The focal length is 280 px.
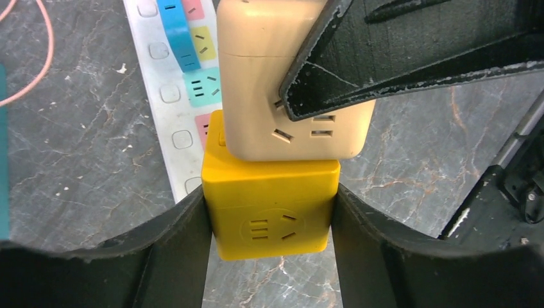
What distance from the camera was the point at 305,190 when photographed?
0.116 meters

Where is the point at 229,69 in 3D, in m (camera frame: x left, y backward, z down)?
(0.015, -0.088, -0.027)

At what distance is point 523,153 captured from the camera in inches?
13.85

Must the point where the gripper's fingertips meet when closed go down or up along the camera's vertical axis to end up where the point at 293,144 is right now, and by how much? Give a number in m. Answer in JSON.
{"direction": "up", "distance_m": 0.022}

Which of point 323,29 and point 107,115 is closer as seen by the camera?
point 323,29

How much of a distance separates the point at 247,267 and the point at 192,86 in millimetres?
172

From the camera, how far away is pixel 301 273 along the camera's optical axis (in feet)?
0.873

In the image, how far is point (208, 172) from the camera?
4.47 inches

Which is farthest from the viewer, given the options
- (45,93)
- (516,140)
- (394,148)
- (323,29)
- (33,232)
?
(516,140)

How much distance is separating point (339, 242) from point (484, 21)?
9.8cm

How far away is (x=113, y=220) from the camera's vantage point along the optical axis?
23.8 centimetres

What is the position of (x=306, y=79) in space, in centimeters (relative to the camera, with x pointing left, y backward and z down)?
(-0.9, -8.3, -2.3)

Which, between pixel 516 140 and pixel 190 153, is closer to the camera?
pixel 190 153

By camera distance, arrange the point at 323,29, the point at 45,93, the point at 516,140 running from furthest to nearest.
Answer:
the point at 516,140
the point at 45,93
the point at 323,29

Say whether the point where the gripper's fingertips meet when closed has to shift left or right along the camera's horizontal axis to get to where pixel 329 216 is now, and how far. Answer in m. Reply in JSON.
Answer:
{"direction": "right", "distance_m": 0.027}

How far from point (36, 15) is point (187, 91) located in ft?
0.530

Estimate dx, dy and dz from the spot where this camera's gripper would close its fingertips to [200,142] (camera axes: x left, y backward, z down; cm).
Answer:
(6.3, -8.8, -3.0)

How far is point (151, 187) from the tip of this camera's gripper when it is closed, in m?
0.150

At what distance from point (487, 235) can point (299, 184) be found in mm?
326

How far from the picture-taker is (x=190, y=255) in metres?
0.101

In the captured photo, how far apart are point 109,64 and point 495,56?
0.293 metres

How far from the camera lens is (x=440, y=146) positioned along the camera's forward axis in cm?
33.1

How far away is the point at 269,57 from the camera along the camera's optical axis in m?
0.084

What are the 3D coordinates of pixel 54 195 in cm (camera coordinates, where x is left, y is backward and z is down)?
(18.7, -23.1, 3.4)

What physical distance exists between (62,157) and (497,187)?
47.1 cm

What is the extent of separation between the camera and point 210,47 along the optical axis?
0.256 meters

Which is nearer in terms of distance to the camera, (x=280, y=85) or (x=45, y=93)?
(x=280, y=85)
